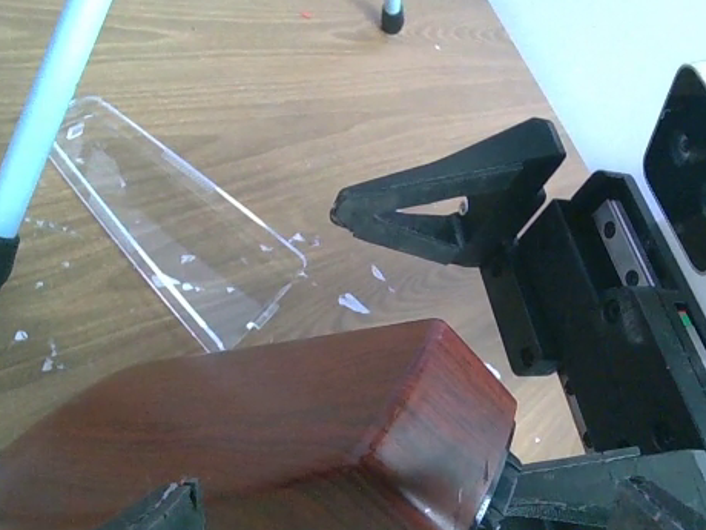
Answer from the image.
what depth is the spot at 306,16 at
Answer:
46.8 cm
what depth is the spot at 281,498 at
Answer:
11.5 cm
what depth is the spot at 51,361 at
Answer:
25.8 cm
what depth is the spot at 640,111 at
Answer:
65.0 cm
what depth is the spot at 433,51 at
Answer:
56.2 cm
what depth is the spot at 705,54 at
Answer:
59.7 cm
